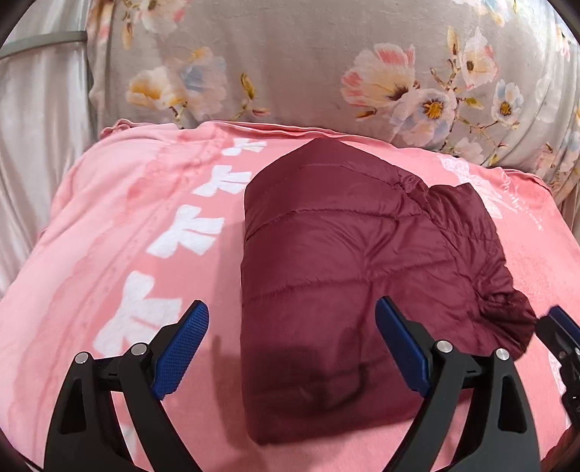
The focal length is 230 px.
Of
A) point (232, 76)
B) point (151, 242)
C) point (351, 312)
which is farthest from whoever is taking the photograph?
point (232, 76)

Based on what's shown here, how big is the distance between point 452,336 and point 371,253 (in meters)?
0.086

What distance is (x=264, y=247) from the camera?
171 millimetres

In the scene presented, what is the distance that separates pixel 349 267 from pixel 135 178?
413mm

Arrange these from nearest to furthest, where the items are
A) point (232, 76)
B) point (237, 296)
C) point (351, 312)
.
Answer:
point (351, 312)
point (237, 296)
point (232, 76)

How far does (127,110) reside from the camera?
0.453m

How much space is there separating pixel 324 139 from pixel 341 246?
14.9 cm

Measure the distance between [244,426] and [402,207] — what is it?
0.747ft

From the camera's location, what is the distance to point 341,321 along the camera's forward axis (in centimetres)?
12.7

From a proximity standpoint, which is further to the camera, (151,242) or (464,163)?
(464,163)

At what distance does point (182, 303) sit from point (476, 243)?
0.303 metres

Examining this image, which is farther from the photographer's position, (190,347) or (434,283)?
(434,283)

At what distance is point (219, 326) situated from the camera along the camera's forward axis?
0.669ft

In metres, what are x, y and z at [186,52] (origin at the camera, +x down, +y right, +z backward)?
(-0.431, -0.244, -0.376)

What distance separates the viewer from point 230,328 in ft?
0.669

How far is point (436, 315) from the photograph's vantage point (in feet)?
0.414

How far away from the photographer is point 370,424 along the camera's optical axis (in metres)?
0.093

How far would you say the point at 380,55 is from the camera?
1.172ft

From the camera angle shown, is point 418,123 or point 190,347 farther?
point 418,123

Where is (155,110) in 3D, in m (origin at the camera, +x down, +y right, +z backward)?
(-0.337, -0.362, -0.476)

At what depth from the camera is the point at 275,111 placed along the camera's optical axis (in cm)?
51.0

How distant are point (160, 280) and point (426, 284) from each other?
26.7cm

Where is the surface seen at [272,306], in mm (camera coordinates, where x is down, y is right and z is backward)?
(43, -11, -139)
